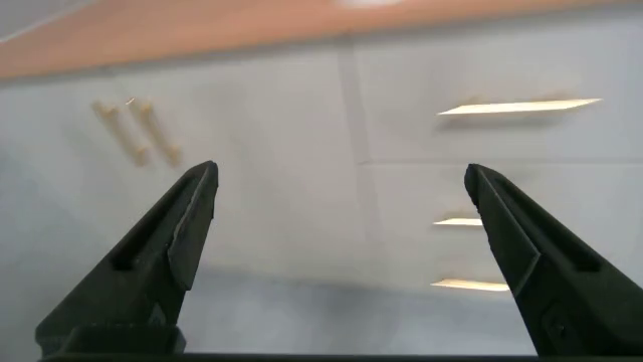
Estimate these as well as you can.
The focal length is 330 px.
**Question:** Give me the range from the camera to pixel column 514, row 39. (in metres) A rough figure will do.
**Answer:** 0.37 m

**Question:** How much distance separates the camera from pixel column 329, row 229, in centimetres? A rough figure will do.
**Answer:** 72 cm

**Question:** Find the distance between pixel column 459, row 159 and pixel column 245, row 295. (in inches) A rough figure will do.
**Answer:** 31 in

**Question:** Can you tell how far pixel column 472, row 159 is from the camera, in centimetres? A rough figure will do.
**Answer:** 50 cm

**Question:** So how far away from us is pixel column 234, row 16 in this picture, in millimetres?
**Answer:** 477 mm

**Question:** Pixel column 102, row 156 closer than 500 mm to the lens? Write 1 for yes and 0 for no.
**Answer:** 0

